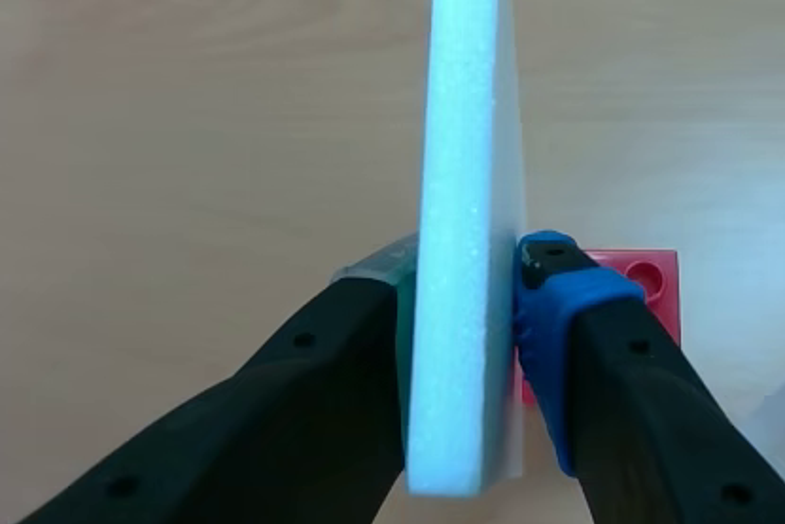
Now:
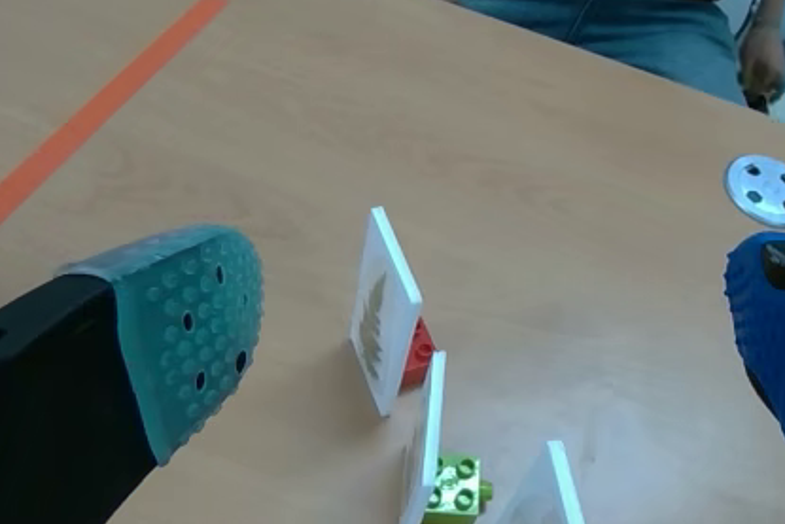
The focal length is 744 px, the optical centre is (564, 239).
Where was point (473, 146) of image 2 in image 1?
out of view
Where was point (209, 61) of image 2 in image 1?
out of view
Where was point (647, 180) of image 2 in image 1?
out of view
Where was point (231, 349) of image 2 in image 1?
on the gripper
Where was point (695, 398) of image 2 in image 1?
out of view
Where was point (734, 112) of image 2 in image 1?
out of view
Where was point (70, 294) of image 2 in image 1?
on the gripper
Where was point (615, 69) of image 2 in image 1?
out of view
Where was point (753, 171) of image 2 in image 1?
out of view
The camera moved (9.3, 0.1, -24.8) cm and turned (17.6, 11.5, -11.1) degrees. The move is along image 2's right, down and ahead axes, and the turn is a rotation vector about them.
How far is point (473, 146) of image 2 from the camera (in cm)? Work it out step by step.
In image 1: out of view, so can't triangulate
Estimated depth ~ 56.7 cm
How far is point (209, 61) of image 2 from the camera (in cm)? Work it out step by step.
In image 1: out of view, so can't triangulate
Estimated depth ~ 55.3 cm
